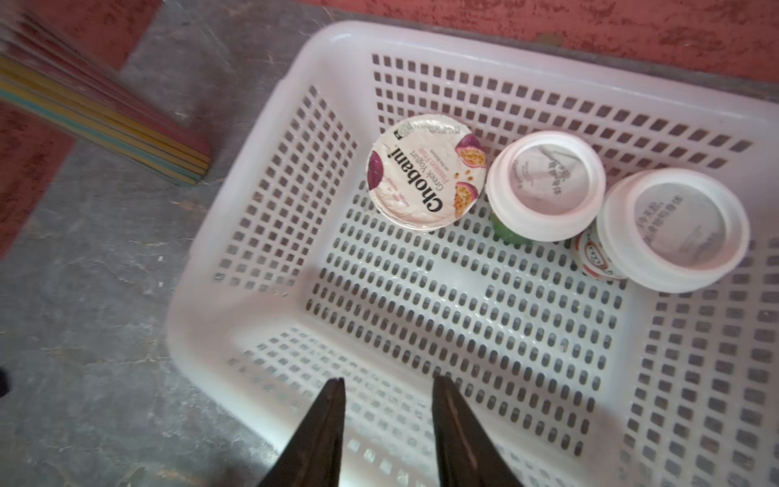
Suppose the Chobani yogurt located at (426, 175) slid a tiny bit left within the picture. Would its on-screen distance from the white-lidded cup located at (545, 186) grow?
Yes.

Which side of the white-lidded cup is the Chobani yogurt not on, right or left?
Right.

